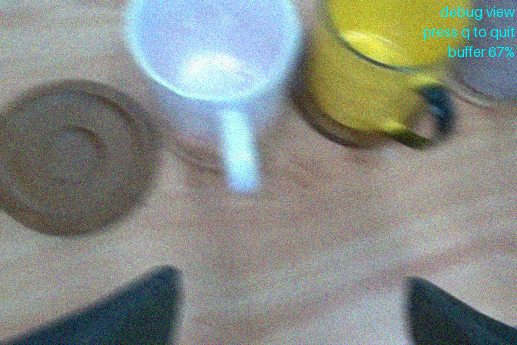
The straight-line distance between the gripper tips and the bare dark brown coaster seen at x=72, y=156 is 22.1 centimeters.
